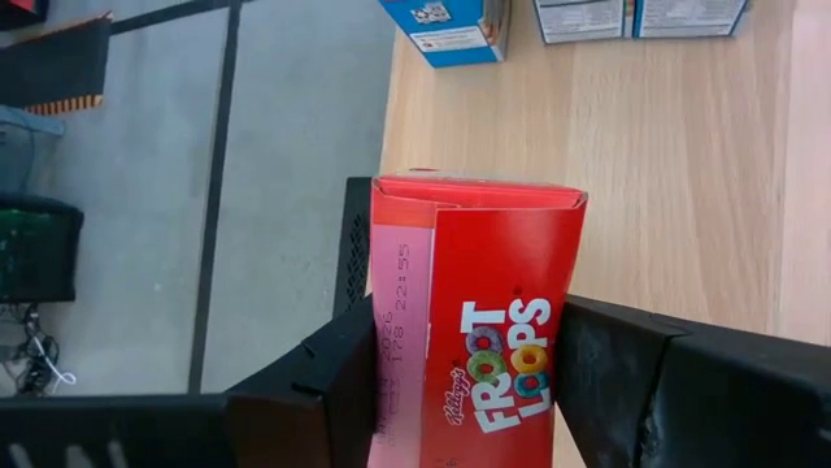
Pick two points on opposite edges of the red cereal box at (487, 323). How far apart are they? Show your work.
Actual size ≈ 3.5 cm
Edge pixels: (377, 322), (557, 324)
Apparent size = √((557 - 377)² + (324 - 322)²) = 180 px
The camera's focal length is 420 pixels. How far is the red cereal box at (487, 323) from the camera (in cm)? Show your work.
Depth = focal length · actual size / apparent size = 420 · 3.5 / 180 = 8.2 cm
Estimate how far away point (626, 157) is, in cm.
20.1
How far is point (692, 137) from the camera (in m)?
0.19
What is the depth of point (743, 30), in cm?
18.6
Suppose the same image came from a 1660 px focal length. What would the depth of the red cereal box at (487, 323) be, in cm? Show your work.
Depth = focal length · actual size / apparent size = 1660 · 3.5 / 180 = 32.3 cm
